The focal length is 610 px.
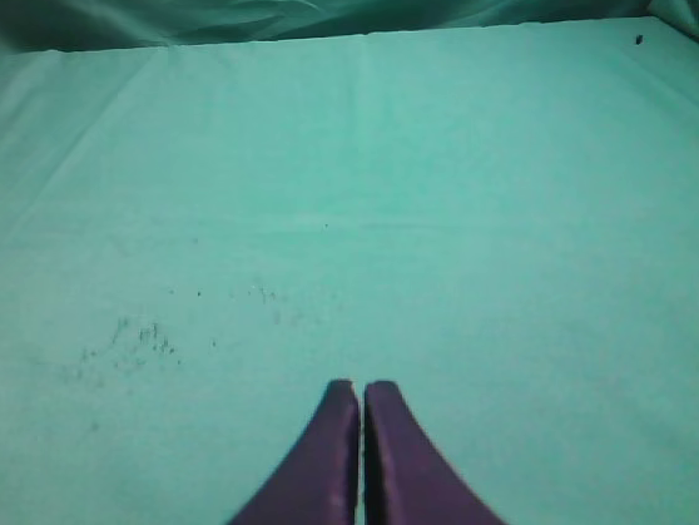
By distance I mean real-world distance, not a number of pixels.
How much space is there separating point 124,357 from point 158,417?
0.160 ft

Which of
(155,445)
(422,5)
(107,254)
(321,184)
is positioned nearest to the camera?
(155,445)

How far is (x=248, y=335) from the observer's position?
333 millimetres

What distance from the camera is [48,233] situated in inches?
16.88

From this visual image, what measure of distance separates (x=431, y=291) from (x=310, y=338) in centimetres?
7.4

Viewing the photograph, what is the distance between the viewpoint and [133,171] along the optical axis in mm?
486

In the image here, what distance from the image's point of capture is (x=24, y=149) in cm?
53.4

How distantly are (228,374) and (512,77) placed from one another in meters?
0.395

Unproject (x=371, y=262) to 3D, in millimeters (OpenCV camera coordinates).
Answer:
(13, 0, 370)

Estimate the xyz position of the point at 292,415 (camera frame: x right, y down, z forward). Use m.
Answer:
(-0.026, 0.071, 0.290)

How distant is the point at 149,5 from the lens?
2.336 ft

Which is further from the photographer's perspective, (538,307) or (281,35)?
(281,35)

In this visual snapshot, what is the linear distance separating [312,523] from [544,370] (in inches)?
9.67

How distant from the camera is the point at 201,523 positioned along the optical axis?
0.831 ft

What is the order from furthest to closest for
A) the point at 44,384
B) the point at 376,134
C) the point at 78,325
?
the point at 376,134 → the point at 78,325 → the point at 44,384

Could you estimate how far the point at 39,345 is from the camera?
34.3 centimetres

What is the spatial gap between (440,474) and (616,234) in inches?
12.92

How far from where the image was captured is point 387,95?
55.1 cm

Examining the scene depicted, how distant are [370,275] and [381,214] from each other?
0.202ft

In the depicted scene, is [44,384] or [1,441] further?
[44,384]

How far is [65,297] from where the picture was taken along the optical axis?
14.66 inches

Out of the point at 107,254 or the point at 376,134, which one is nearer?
the point at 107,254

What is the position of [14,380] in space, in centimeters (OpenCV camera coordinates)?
(-17.2, 6.0, 32.4)
